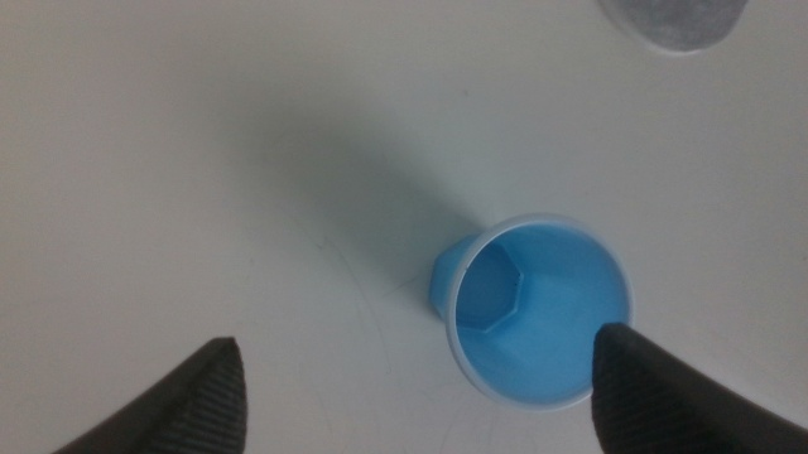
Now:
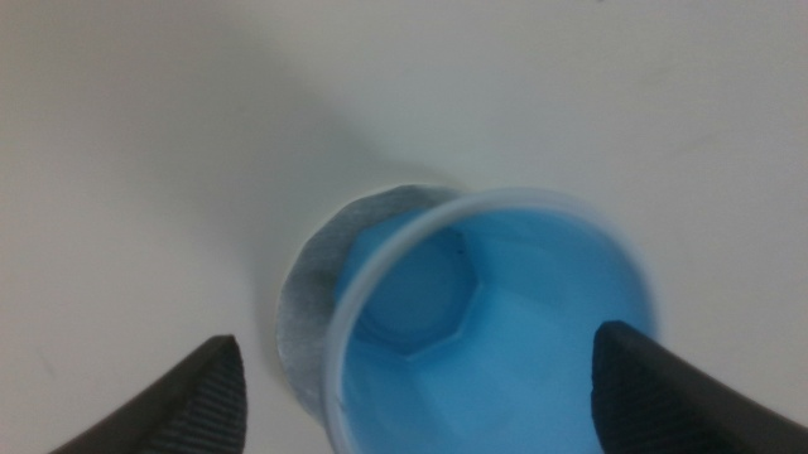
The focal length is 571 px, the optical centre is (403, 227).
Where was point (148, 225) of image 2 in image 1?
out of view
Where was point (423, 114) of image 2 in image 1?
out of view
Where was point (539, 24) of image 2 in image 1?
out of view
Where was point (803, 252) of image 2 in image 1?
out of view
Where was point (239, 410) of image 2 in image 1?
on the gripper
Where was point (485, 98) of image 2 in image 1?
out of view
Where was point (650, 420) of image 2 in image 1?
on the gripper
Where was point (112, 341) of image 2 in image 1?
out of view
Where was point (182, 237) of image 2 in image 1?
out of view
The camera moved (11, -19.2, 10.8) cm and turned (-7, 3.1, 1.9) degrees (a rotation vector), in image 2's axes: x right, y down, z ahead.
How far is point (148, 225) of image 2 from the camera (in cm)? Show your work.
In image 1: out of view, so can't triangulate
Depth ~ 17.1 cm
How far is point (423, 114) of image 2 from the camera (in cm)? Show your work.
In image 1: out of view, so can't triangulate
Depth ~ 19.7 cm
